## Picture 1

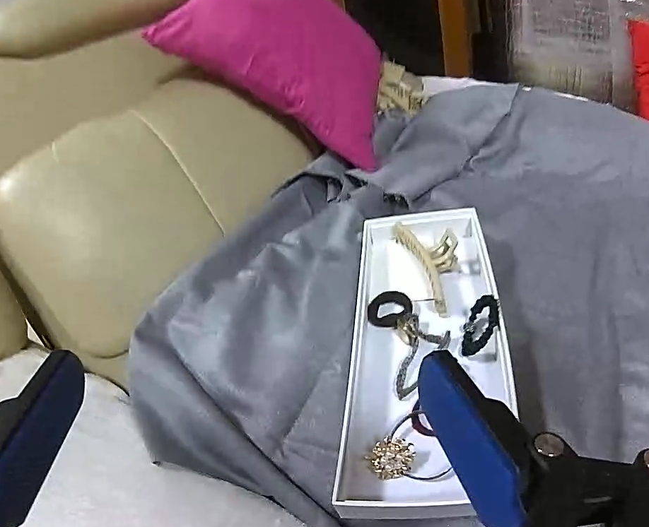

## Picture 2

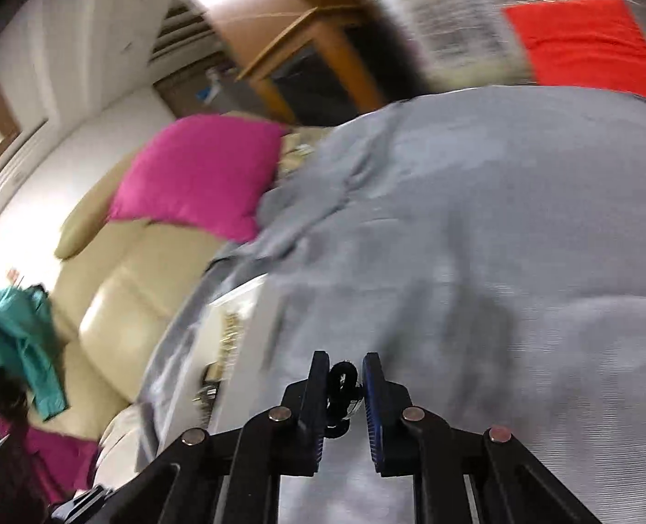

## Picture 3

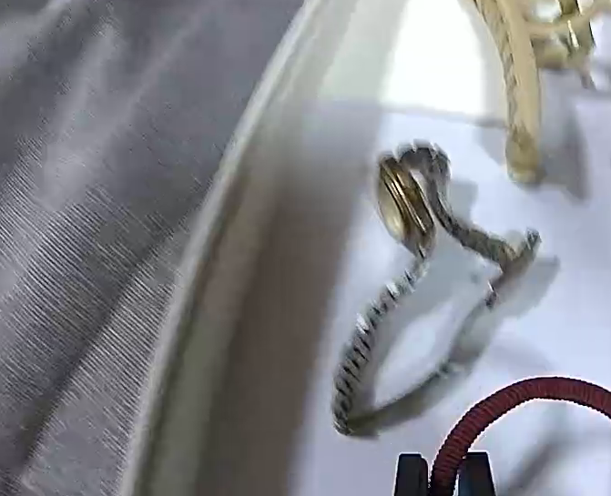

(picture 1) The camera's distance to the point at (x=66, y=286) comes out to forty-six centimetres.
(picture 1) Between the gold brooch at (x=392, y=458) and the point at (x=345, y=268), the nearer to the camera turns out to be the gold brooch at (x=392, y=458).
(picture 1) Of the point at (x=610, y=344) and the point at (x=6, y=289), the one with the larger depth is the point at (x=6, y=289).
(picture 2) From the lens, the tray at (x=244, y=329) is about thirty centimetres away.
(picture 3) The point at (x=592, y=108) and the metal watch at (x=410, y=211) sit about ten centimetres from each other.
